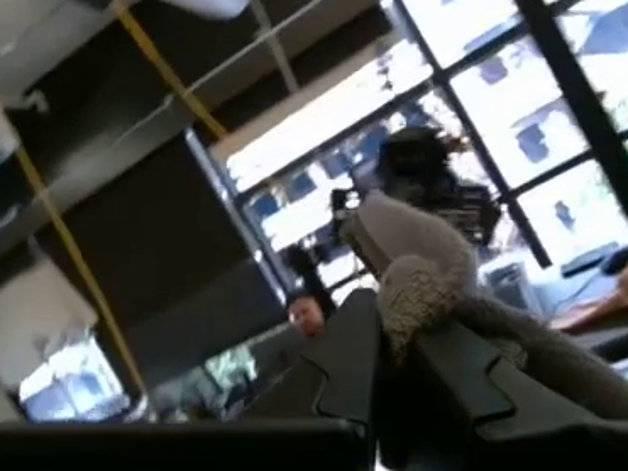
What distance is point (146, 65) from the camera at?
314.9 cm
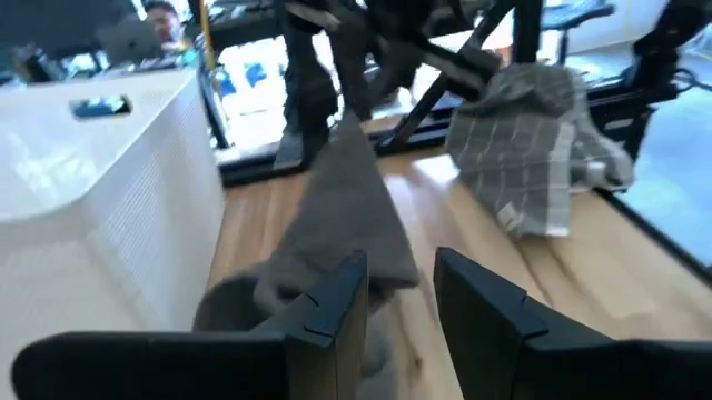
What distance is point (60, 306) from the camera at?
25.8 cm
